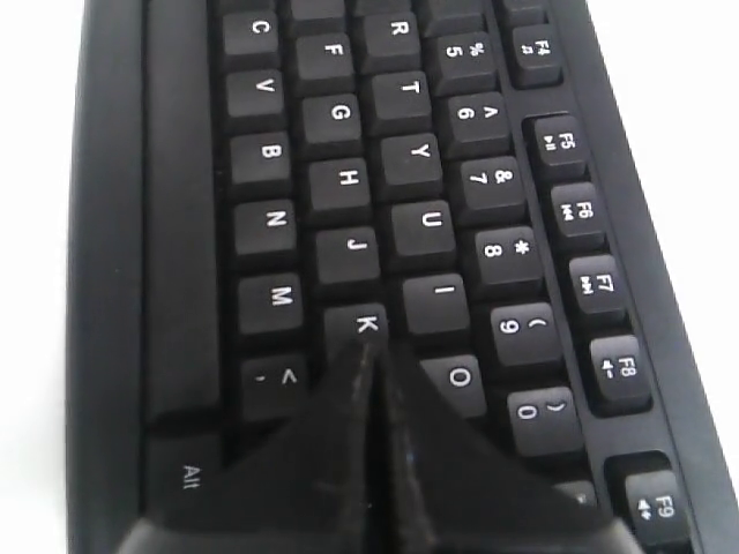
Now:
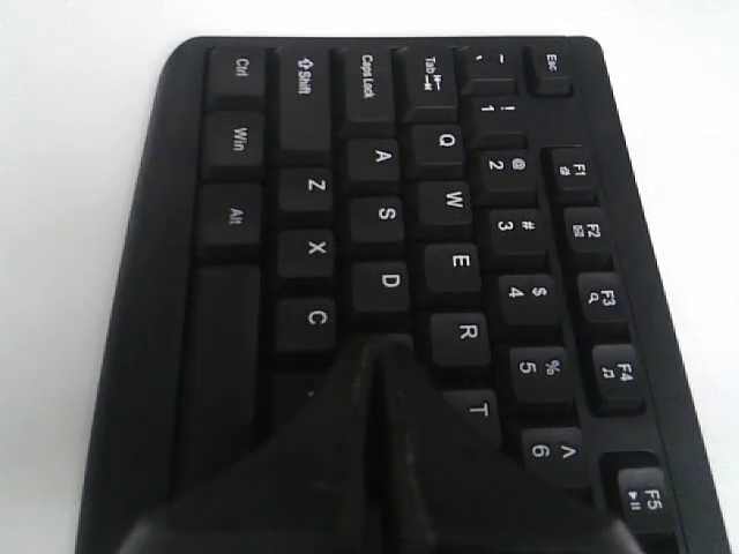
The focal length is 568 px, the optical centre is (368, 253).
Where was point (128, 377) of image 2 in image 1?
[97, 91]
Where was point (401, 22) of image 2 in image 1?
out of view
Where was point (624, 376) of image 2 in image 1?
[541, 51]
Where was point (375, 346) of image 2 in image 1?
on the gripper
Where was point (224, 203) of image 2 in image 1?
out of view
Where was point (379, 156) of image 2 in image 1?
out of view
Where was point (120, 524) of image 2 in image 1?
[102, 197]
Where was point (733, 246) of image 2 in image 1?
out of view
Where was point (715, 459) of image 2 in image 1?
[637, 140]
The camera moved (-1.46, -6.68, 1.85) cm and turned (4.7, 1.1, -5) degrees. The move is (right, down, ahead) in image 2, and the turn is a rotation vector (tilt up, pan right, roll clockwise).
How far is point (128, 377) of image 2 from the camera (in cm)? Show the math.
Same point in image 1: (97, 91)
Lens distortion: small
Corrected for the turn = (97, 91) rotated by (-4.7, -1.1, 5) degrees = (102, 116)
Parallax in y = 116 - 377 = -261 px
Pixels from centre = 116 - 253 = -137 px
Depth = (focal length * move down - pixels from centre * move ahead) / parallax = (568 * (-6.68) - (-137) * 1.85) / (-261) = (-3794.24 - (-253.45)) / (-261) = -3540.79 / (-261) = 13.6 cm
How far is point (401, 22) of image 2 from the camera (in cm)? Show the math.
Same point in image 1: out of view, so can't triangulate
Depth by eye ≈ 20.0 cm
